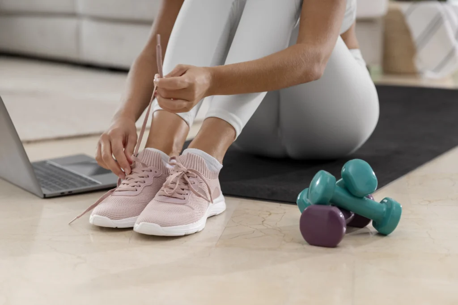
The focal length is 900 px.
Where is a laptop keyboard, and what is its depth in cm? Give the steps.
Location: (59, 177)
Endpoints: (33, 169), (97, 185)
Size in pixels = √((97 − 33)² + (185 − 169)²) = 66 px
True size ≈ 13.0 cm
Depth = focal length × true size / size in pixels = 900 × 13.0 / 66 = 177.3 cm
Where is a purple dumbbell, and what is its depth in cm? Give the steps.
Location: (324, 225)
Endpoints: (299, 228), (352, 220)
Size in pixels = √((352 − 299)² + (228 − 220)²) = 54 px
True size ≈ 8.3 cm
Depth = focal length × true size / size in pixels = 900 × 8.3 / 54 = 138.3 cm
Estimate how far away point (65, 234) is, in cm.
148.2
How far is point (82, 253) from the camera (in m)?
1.398
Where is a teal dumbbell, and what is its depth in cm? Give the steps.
Location: (355, 203)
Endpoints: (310, 184), (399, 221)
Size in pixels = √((399 − 310)² + (221 − 184)²) = 96 px
True size ≈ 15.5 cm
Depth = focal length × true size / size in pixels = 900 × 15.5 / 96 = 145.3 cm
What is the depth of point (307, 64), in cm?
150.3
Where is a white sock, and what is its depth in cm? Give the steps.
Location: (207, 158)
Endpoints: (187, 148), (221, 168)
Size in pixels = √((221 − 187)² + (168 − 148)²) = 39 px
True size ≈ 6.7 cm
Depth = focal length × true size / size in pixels = 900 × 6.7 / 39 = 154.6 cm
